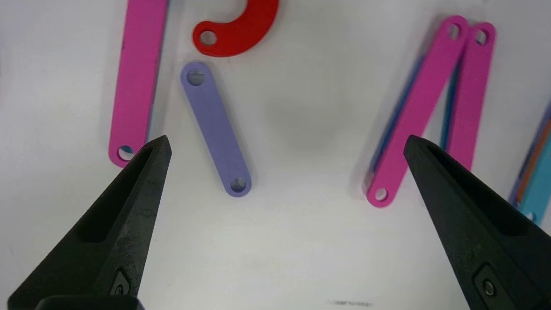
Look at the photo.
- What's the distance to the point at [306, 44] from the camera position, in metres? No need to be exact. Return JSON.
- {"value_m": 0.19}
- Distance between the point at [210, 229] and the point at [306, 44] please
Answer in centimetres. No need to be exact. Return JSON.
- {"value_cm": 14}
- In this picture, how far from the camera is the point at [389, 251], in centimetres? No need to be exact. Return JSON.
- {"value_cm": 23}
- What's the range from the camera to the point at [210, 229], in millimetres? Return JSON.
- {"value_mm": 204}
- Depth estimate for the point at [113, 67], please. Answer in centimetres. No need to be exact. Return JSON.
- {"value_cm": 17}
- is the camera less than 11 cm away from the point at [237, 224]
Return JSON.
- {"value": false}
